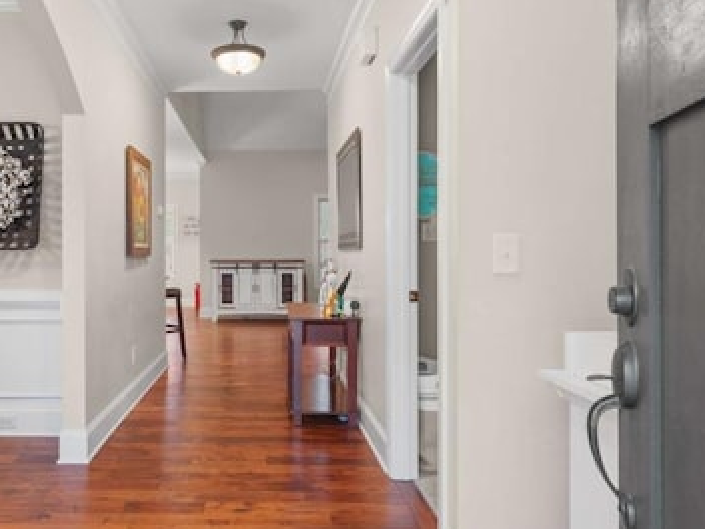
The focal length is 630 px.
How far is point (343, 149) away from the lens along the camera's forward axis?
4.58 metres

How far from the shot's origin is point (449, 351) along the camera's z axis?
7.02 ft

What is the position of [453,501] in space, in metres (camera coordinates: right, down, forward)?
(0.32, 0.78, 2.11)

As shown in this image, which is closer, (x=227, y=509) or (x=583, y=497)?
(x=583, y=497)

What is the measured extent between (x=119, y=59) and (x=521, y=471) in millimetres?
3369

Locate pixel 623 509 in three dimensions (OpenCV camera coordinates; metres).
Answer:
(0.37, 0.35, 0.94)

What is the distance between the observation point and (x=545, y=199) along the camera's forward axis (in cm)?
210

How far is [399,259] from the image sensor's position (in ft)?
10.3

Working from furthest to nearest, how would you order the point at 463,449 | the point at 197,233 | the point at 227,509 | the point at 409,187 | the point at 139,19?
the point at 197,233 > the point at 139,19 > the point at 409,187 > the point at 227,509 > the point at 463,449

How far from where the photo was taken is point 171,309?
11878mm

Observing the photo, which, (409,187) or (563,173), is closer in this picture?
(563,173)

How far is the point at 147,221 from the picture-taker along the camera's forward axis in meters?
4.75

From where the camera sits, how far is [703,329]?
79 centimetres

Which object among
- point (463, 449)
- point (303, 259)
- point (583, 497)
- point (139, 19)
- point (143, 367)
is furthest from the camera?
point (303, 259)

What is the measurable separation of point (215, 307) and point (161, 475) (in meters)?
7.31

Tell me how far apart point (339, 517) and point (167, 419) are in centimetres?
178

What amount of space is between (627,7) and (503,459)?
1.51m

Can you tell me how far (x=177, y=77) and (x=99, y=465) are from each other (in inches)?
129

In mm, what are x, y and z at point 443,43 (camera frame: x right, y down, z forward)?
(290, -740, 2190)

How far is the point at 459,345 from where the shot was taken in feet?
6.81

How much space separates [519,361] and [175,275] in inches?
455

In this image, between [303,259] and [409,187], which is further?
[303,259]

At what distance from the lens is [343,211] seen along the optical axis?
4.59 meters
